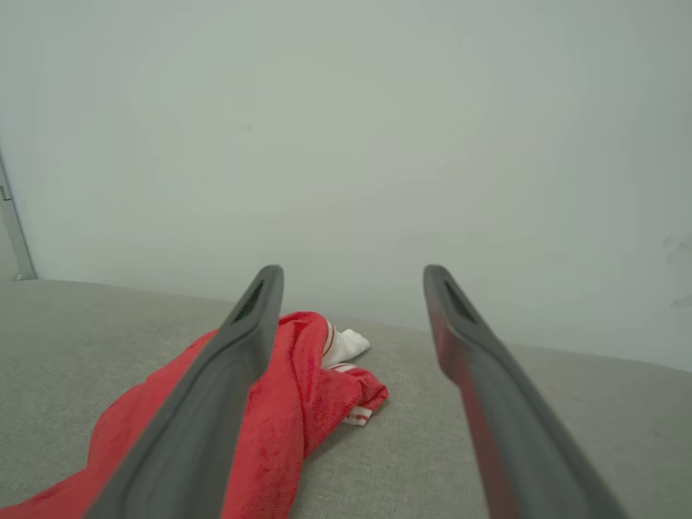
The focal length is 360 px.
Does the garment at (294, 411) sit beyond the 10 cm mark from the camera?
yes
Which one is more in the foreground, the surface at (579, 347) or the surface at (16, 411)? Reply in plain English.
The surface at (16, 411) is in front.
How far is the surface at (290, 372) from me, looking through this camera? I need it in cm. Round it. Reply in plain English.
Depth: 29 cm.
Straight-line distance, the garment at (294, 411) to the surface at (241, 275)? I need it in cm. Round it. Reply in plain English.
The distance is about 51 cm.
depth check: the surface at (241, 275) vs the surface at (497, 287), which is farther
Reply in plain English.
the surface at (241, 275)
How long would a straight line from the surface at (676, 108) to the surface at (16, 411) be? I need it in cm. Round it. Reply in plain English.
That's roughly 84 cm.
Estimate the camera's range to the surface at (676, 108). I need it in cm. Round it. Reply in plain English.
Estimated at 46 cm.
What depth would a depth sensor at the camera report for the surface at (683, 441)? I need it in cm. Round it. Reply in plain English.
Estimated at 30 cm.
